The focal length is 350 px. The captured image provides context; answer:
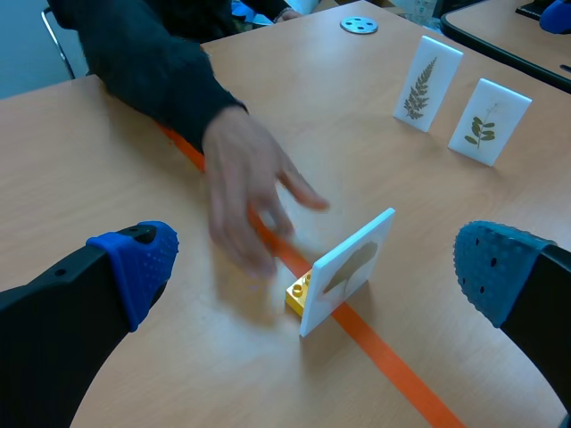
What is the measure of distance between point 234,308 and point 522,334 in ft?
0.837

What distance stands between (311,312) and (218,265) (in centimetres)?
11.2

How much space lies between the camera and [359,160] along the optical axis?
44.7 centimetres

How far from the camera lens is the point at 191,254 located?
1.134 ft

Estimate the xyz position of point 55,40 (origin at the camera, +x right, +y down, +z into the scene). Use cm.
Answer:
(-52.2, -40.7, 77.9)

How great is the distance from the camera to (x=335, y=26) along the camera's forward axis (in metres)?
0.693

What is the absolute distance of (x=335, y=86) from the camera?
554mm

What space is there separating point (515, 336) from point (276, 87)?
0.514 meters

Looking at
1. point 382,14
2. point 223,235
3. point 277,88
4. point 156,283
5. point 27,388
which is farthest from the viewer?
point 382,14

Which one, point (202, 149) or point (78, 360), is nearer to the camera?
point (78, 360)

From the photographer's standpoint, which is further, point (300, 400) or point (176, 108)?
point (176, 108)

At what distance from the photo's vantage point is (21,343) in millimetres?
62

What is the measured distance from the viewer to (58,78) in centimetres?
91.3

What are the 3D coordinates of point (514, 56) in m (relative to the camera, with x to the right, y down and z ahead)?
(0.414, -0.303, 0.636)

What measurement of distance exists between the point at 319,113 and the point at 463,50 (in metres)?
0.368

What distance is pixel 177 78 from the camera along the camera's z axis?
14.29 inches

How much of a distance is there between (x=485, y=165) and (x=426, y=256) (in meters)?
0.188

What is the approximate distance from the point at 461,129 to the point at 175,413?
44.9cm

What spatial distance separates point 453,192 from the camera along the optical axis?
0.423 m

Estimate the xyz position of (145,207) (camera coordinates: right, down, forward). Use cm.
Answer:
(-15.4, -1.5, 37.9)

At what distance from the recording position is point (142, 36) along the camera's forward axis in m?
0.388

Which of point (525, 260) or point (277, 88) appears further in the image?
point (277, 88)

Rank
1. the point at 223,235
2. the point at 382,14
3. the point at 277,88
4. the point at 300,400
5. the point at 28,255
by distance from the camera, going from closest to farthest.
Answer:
the point at 300,400
the point at 223,235
the point at 28,255
the point at 277,88
the point at 382,14
